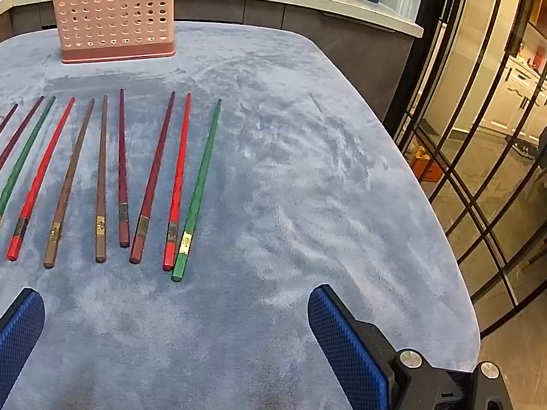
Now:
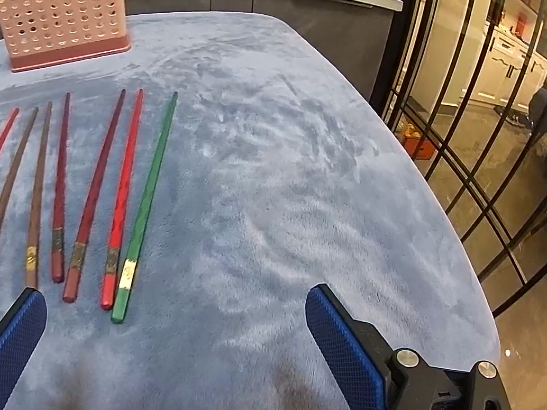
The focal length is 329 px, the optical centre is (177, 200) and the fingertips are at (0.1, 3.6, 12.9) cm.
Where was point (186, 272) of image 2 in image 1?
[231, 246]
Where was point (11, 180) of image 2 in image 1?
[75, 160]
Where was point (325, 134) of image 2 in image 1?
[343, 147]
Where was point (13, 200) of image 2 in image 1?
[78, 178]
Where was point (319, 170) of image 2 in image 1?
[337, 176]
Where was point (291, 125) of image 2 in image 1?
[316, 137]
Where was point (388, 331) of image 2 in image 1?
[386, 309]
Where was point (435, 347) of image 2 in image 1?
[423, 326]
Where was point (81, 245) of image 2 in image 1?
[145, 218]
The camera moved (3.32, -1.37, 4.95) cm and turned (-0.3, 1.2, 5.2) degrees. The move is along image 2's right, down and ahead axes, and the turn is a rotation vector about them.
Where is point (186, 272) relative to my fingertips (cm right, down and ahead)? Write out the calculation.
Same point in image 1: (231, 246)
Lens distortion: small
Without the rotation = (231, 246) rotated by (0.3, -1.2, -5.2) degrees = (228, 239)
Disparity in x = 228 - 186 = 42 px
Pixels from centre = 228 - 177 = 51 px
Depth = (focal length × move right - pixels from centre × move ahead) / disparity = (329 × 3.32 - 51 × 4.95) / 42 = (1092.28 - 252.45) / 42 = 839.83 / 42 = 20.0 cm
Right of the camera = (x - centre x) × depth / focal length = (186 - 177) × 20.0 / 329 = 0.5 cm
Down from the camera = (y - centre y) × depth / focal length = (272 - 200) × 20.0 / 329 = 4.4 cm
Offset = (right, down, depth) - fingertips = (0.5, 4.4, 20.0) - (0.1, 3.6, 12.9) = (0.4, 0.8, 7.1) cm
Between the fingers? no
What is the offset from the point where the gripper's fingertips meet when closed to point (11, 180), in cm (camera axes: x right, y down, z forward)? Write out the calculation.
Same point in image 1: (75, 160)
Lens distortion: too large to triangulate
Estimated depth ≈ 25.4 cm
Right of the camera ≈ -14.0 cm
Down from the camera ≈ -1.8 cm
Offset = (right, down, depth) - fingertips = (-14.0, -1.8, 25.4) - (0.1, 3.6, 12.9) = (-14.1, -5.4, 12.5) cm
Between the fingers? no
